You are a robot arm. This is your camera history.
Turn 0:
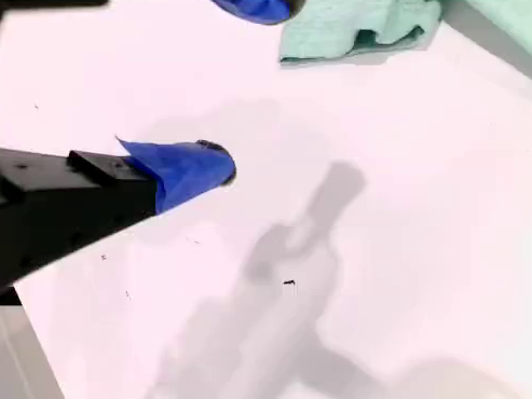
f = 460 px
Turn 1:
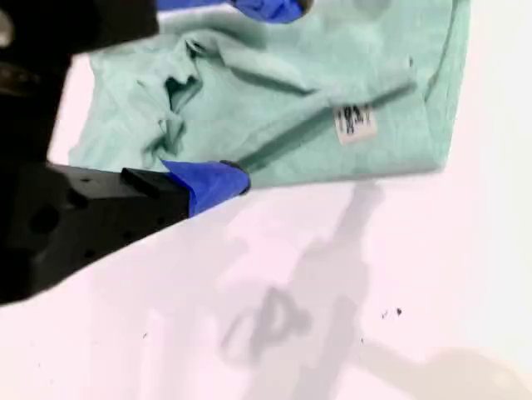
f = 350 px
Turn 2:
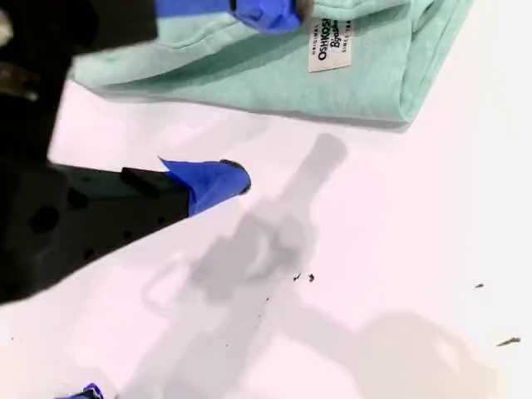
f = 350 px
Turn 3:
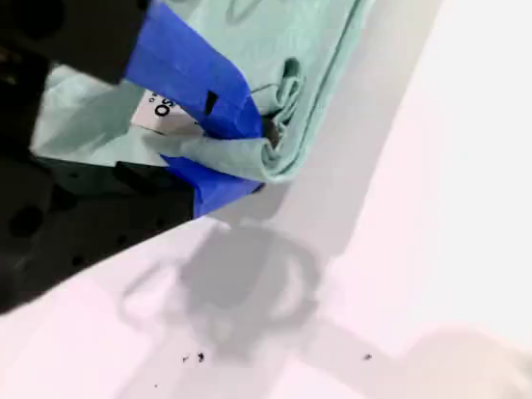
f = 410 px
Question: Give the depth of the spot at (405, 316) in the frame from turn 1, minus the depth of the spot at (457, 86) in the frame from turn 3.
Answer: 0.05 metres.

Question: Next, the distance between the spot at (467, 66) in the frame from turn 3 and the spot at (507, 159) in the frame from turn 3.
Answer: 0.03 metres.

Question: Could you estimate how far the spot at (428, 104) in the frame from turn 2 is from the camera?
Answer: 0.14 metres.

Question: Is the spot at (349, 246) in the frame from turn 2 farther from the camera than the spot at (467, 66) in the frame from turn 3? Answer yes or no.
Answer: Yes.

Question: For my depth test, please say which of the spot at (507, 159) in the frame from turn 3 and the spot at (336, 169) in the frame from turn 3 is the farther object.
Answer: The spot at (336, 169) in the frame from turn 3.

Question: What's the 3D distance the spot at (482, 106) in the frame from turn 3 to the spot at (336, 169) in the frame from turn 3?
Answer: 0.05 metres.

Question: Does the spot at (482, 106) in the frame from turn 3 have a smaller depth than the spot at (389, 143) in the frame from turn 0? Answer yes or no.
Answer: Yes.

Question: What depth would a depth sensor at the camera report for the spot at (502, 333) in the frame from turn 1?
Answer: 0.14 metres.

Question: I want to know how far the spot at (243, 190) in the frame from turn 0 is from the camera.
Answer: 0.20 metres.

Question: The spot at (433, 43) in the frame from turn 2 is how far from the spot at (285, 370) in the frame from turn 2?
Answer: 0.16 metres.

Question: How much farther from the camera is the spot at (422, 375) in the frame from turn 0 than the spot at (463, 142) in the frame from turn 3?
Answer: 0.03 metres.

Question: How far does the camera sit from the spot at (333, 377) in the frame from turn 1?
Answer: 0.18 metres.

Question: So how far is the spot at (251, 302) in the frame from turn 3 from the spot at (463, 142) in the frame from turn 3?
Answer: 0.09 metres.

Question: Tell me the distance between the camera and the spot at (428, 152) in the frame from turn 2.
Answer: 0.14 metres.

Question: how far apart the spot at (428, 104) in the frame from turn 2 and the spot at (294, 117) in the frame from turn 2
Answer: 0.06 metres.

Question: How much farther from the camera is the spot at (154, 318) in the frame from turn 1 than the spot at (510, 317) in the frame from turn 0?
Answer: 0.13 metres.

